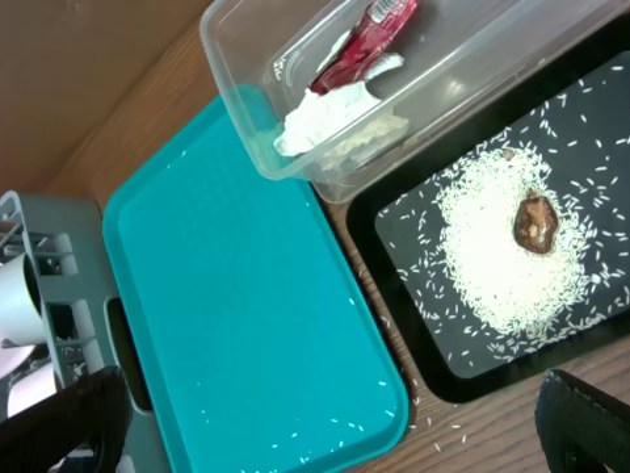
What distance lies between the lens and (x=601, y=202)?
1.005 feet

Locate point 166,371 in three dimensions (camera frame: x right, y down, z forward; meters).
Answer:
(-0.179, 0.162, 0.519)

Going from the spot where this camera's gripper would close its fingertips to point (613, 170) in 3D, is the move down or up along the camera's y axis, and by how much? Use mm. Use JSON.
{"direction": "up", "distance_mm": 84}

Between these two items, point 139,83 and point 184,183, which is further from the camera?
point 139,83

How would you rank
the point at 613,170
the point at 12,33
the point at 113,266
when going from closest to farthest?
the point at 613,170
the point at 12,33
the point at 113,266

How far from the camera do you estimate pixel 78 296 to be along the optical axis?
20.52 inches

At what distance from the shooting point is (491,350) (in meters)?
0.337

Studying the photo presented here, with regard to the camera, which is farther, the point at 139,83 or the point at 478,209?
the point at 139,83

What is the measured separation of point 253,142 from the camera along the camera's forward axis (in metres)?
0.353

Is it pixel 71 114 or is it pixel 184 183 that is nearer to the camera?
pixel 184 183

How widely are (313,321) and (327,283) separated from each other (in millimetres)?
41

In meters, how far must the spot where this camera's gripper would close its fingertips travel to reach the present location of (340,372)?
0.322

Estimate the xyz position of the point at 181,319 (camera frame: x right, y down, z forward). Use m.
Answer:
(-0.158, 0.099, 0.513)

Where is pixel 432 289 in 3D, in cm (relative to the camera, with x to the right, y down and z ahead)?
(10.2, 4.6, 36.5)

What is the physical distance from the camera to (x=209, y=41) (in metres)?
0.383

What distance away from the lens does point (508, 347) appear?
0.331 m

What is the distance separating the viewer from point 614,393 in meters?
0.293

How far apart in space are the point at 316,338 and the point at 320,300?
37mm

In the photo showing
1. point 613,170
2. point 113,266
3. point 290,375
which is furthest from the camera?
point 113,266

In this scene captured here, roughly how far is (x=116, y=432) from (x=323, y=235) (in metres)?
0.335

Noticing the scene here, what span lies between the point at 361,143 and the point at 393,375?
201 mm

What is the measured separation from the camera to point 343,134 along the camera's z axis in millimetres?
319

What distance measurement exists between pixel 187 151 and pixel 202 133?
33 millimetres

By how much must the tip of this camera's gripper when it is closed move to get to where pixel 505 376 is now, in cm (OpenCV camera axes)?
(14.6, 7.5, 23.2)

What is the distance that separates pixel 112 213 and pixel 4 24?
0.775 ft

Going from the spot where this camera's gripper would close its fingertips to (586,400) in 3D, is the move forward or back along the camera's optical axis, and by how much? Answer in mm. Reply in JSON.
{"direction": "back", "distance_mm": 19}

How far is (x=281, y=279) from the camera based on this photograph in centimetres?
44.6
